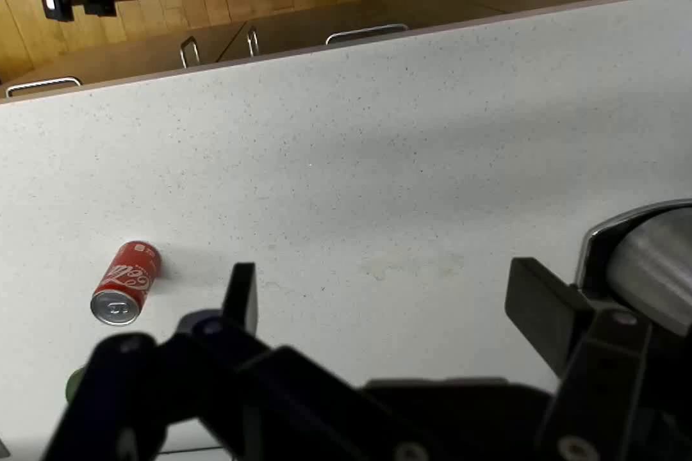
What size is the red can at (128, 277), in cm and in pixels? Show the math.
Actual size ≈ 11.0 cm
Endpoints: (106, 323), (146, 242)
Size in the image = √((146 − 106)² + (323 − 242)²) = 90 px
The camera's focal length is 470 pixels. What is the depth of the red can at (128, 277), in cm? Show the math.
Depth = focal length × actual size ÷ size in the image = 470 × 11.0 ÷ 90 = 57.4 cm
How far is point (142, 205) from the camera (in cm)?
58.2
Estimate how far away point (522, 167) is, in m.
0.55
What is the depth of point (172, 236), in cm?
60.4
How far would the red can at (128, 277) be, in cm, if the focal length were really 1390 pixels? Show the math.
Depth = focal length × actual size ÷ size in the image = 1390 × 11.0 ÷ 90 = 169.9 cm
